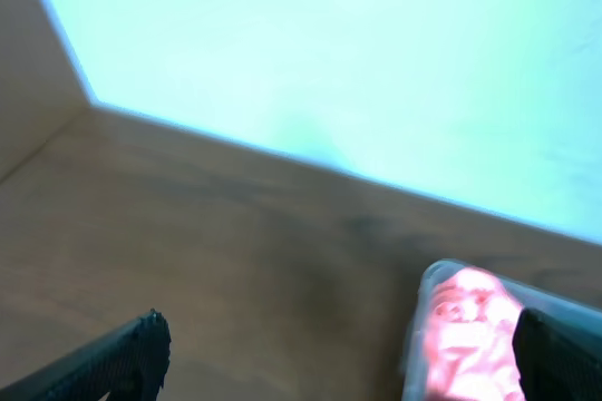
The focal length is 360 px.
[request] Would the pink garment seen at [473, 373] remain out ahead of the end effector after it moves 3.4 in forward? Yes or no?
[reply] Yes.
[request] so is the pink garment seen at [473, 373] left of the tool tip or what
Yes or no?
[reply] No.
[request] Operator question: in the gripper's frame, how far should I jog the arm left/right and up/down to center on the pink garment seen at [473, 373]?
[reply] 5.2 in right and 8.8 in down.
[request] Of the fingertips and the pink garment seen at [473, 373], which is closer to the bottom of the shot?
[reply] The pink garment seen at [473, 373].
